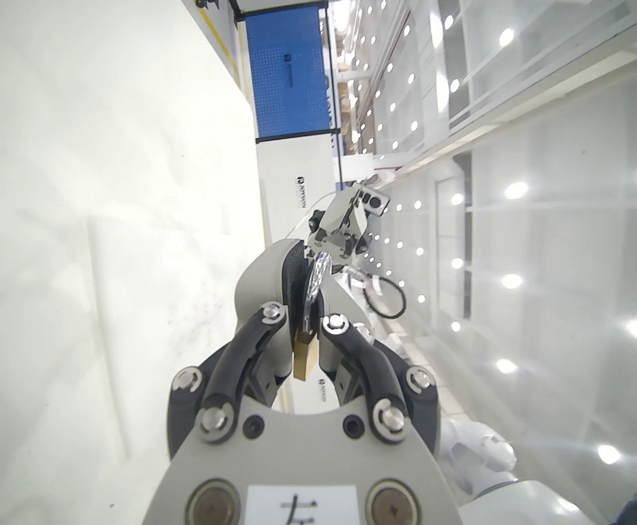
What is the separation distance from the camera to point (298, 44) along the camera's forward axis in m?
2.782

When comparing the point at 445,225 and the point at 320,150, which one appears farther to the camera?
the point at 445,225

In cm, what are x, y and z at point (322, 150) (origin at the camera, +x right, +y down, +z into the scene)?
(17.2, -146.5, 307.7)

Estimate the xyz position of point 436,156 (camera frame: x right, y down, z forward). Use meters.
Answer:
(2.805, -2.359, 5.137)

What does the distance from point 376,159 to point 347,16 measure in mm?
3487

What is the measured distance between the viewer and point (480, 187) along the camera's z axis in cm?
441.2

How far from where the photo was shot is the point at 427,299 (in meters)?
5.927

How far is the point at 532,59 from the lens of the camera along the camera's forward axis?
3106 millimetres

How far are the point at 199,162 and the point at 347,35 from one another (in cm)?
763.9

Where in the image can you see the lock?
[305,356]

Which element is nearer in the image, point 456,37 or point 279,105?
point 279,105

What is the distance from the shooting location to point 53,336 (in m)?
0.136

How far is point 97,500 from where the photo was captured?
0.487ft

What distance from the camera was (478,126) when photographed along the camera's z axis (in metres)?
4.023

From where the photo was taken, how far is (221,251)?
0.395 meters

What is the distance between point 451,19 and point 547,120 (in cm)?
284.2

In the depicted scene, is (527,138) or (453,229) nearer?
(527,138)

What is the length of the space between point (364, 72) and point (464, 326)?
658.2cm
